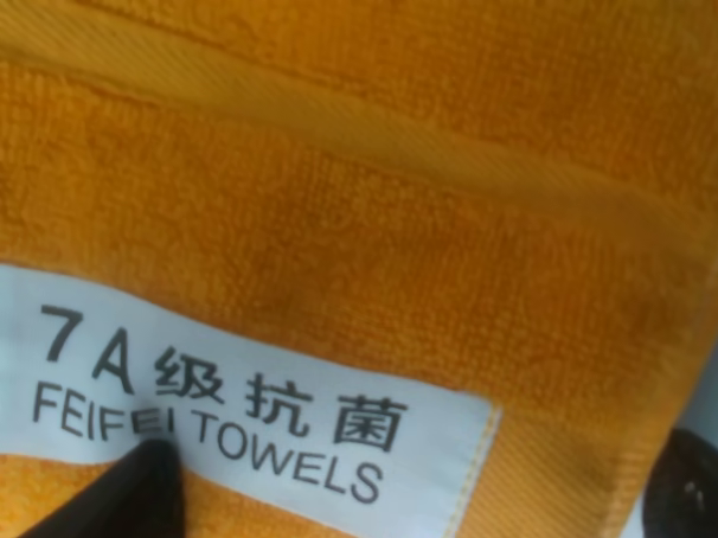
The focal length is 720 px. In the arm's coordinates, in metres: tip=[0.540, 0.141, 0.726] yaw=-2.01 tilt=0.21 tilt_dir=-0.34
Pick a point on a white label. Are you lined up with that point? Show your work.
White label: pixel (238, 428)
Spot straight below the gripper: (405, 463)
Error right in the picture ≈ -0.024 m
Error up in the picture ≈ 0.014 m
Picture right, in the arm's axes = (cos(yaw), sin(yaw)) = (cos(-2.01), sin(-2.01)) = (-0.425, -0.905)
Picture up, in the arm's axes = (-sin(yaw), cos(yaw)) = (0.905, -0.425)
Move = error right × picture right + error up × picture up = -0.024 × (-0.425, -0.905) + 0.014 × (0.905, -0.425) = (0.023, 0.016) m
Target = tip + move = (0.540, 0.141) + (0.023, 0.016) = (0.563, 0.157) m
Length of the move = √(0.023² + 0.016²) = 0.028 m
Lined up (within 0.02 m)? 0.028 ≥ 0.02, so no
